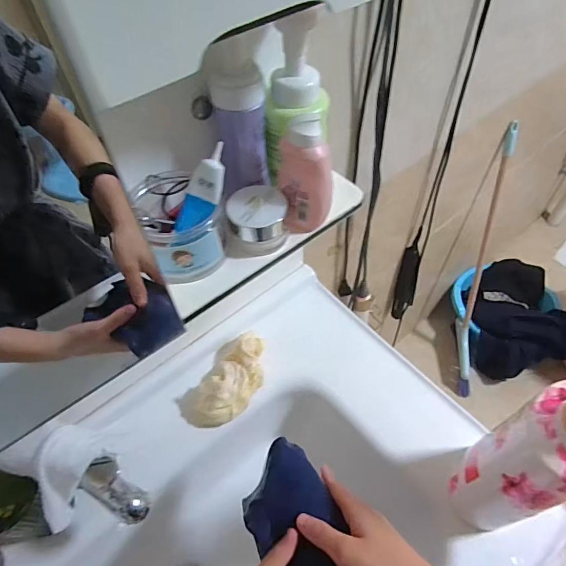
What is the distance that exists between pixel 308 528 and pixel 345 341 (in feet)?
0.980

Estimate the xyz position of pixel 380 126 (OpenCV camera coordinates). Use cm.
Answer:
(13.2, -21.2, 54.7)

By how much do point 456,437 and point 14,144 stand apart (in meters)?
0.696

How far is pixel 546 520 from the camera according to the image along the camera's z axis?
1.461 ft

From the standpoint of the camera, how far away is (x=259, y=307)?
0.629 metres

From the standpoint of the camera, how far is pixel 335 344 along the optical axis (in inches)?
23.91

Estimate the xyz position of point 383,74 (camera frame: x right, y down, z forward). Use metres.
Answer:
(0.125, -0.258, 0.499)

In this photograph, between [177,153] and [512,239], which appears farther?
[512,239]

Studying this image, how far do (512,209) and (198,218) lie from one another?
1886 millimetres

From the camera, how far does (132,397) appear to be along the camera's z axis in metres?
0.536

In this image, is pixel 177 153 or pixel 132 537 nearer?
pixel 177 153

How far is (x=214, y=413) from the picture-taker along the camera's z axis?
1.693 feet

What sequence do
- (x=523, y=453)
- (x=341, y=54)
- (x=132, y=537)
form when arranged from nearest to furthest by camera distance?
(x=523, y=453) < (x=341, y=54) < (x=132, y=537)

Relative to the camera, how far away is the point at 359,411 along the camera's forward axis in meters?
0.575

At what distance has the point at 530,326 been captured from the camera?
1.343m

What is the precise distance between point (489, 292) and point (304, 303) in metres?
1.115

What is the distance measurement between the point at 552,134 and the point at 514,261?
18.27 inches

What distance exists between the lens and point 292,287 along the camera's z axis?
2.118 ft

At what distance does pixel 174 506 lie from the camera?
0.538 m

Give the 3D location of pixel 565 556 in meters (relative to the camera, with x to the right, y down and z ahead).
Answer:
(0.783, 0.758, 1.118)

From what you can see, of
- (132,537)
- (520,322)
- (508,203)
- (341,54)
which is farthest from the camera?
(508,203)

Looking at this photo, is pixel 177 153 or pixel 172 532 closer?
pixel 177 153

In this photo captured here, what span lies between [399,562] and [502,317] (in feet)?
4.105
